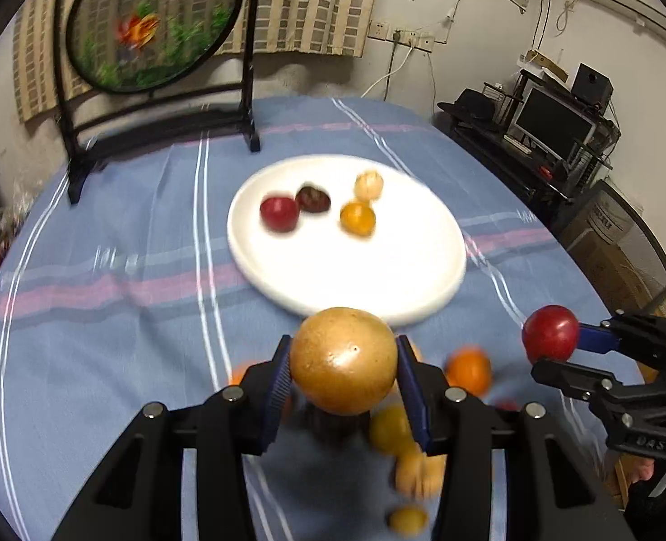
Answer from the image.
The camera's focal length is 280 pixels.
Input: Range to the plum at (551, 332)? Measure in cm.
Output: 11.9
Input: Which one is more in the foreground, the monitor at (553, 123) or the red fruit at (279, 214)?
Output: red fruit
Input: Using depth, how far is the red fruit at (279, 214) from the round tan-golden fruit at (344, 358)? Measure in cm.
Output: 20.5
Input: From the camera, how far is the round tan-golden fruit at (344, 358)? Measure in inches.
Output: 3.8
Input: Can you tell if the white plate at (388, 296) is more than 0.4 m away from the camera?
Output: no
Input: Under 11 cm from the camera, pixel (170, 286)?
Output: no
